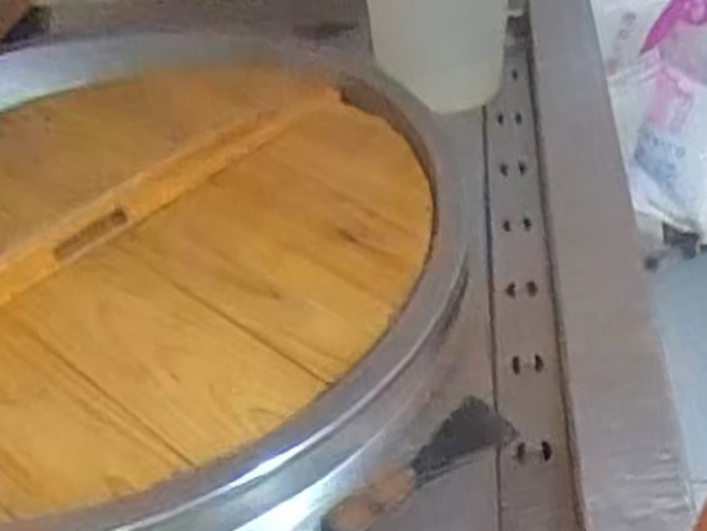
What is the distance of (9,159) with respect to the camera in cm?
117.8

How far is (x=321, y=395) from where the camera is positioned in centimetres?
81.8

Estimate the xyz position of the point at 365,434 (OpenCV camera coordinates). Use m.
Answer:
(0.010, 0.141, 0.822)

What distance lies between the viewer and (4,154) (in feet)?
3.890

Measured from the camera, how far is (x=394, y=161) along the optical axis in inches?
42.76

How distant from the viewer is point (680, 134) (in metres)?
2.115

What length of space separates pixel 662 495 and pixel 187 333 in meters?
0.439

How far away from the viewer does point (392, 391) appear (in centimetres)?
84.4

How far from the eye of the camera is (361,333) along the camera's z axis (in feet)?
2.907

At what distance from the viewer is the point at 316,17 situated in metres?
1.462

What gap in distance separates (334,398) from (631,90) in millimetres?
1456

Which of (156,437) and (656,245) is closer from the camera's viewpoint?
(156,437)

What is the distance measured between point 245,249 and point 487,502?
1.164 ft

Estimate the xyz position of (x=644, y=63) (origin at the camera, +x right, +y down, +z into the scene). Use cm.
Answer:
(60.5, -41.7, 205.4)

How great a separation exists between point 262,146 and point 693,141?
128.4 centimetres

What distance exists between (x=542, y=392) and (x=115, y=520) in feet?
1.246

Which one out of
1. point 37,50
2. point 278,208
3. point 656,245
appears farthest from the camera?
point 656,245

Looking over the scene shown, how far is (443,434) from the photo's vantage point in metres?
0.831

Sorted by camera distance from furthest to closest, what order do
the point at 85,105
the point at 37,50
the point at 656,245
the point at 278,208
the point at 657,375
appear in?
the point at 656,245 > the point at 37,50 > the point at 85,105 > the point at 278,208 > the point at 657,375

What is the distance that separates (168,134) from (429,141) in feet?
1.010

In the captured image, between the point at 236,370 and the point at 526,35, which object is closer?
the point at 236,370

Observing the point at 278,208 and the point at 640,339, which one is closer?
the point at 640,339

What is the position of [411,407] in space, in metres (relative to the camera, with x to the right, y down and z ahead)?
(0.050, 0.122, 0.843)
